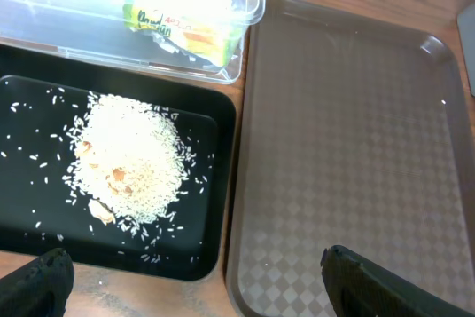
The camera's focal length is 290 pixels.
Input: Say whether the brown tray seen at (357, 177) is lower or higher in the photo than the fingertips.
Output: In the photo, the brown tray seen at (357, 177) appears higher than the fingertips.
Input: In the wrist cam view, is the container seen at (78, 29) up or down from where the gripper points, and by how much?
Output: A correction of 2.5in up.
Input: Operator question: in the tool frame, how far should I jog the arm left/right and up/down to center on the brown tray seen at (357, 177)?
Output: It's 7.5in to the right and 3.7in down in the gripper's frame.
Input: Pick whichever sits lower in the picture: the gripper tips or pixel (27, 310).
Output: In the picture, pixel (27, 310) appears lower than the gripper tips.
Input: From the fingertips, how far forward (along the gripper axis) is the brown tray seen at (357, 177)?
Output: Around 8.8in to go.
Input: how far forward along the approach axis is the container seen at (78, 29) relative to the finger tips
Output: Around 10.5in forward.
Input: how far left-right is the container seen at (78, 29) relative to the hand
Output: From here, 4.9in to the left.
